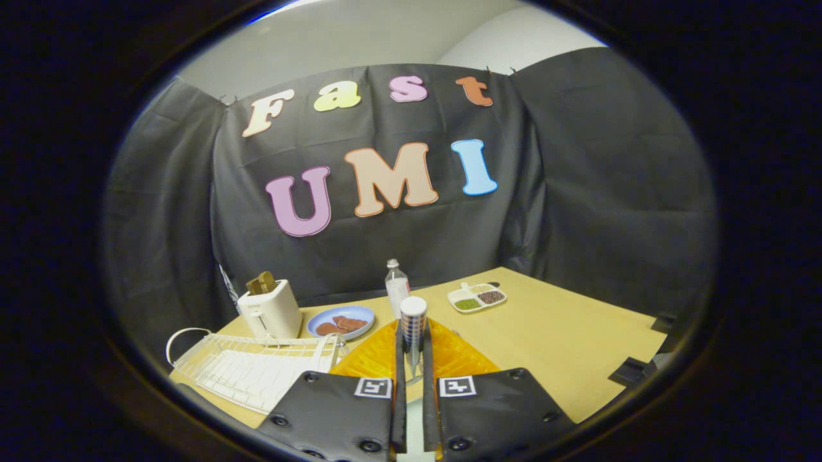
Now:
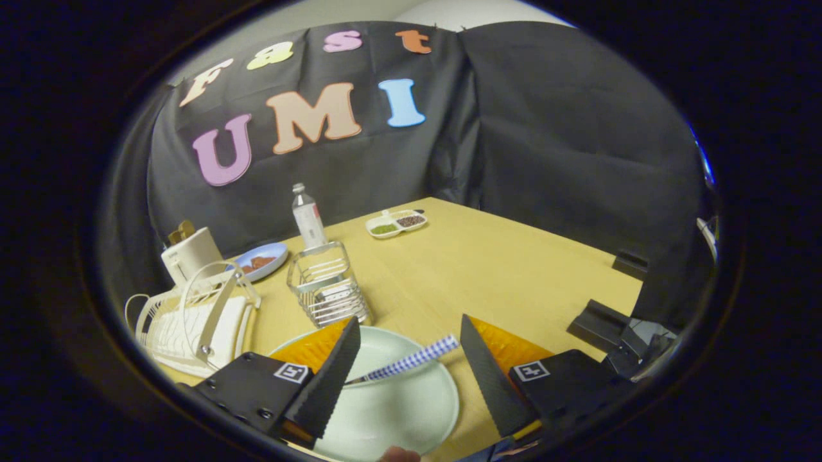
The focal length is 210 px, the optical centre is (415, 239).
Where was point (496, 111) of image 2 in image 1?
[559, 171]
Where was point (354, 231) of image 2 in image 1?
[436, 302]
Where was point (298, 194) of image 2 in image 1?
[391, 269]
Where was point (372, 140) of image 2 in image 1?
[449, 208]
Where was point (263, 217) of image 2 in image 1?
[339, 273]
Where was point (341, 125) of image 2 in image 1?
[420, 191]
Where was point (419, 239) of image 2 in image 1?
[500, 315]
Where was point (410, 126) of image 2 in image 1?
[484, 194]
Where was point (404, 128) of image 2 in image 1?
[479, 196]
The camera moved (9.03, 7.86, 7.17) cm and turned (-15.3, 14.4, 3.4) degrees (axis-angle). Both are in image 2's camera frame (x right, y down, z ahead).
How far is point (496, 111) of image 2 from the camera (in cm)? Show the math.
Same point in image 1: (559, 171)
Lens distortion: too large to triangulate
Estimated depth ≈ 77.5 cm
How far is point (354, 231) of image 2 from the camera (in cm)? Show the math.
Same point in image 1: (436, 302)
Lens distortion: too large to triangulate
Estimated depth ≈ 61.2 cm
